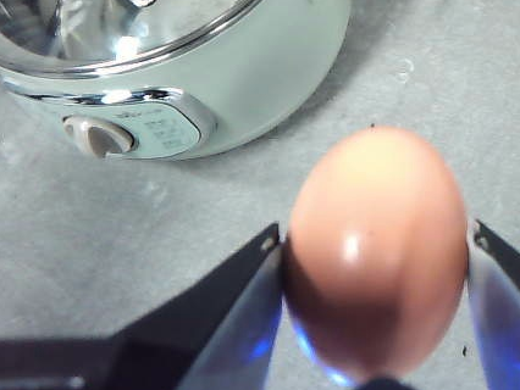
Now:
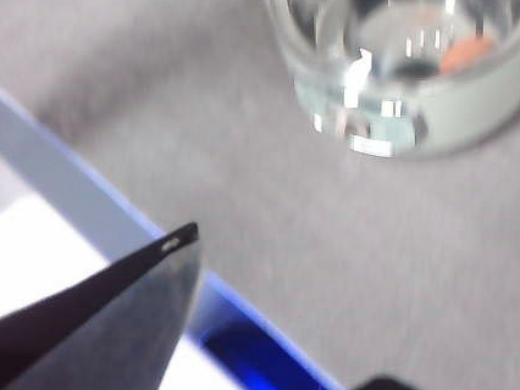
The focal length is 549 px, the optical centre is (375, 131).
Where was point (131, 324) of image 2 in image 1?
on the gripper
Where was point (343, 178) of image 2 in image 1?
[149, 207]
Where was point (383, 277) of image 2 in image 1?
hidden
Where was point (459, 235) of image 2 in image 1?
hidden
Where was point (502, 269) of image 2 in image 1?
hidden
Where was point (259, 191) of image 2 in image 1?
[41, 257]
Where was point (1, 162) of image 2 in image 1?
out of view
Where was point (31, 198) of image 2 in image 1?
out of view
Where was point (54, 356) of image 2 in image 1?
on the gripper
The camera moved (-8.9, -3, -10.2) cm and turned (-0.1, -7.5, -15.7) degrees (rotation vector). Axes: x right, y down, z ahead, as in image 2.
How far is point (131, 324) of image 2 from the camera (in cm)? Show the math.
Match in image 1: it moves with the camera, so can't triangulate
Estimated depth ≈ 9.7 cm
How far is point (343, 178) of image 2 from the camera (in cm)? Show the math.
Match in image 1: (149, 207)
Lens distortion: small
Corrected for the turn = (149, 207) rotated by (0.1, 7.5, 15.7) degrees = (217, 151)
Shift in x = 217 - 343 = -126 px
Pixels from centre = 217 - 375 = -158 px
Depth = (focal length * move right - pixels from centre * move ahead) / shift = (549 * (-8.9) - (-158) * (-10.2)) / (-126) = (-4886.1 - 1611.6) / (-126) = -6497.7 / (-126) = 51.6 cm
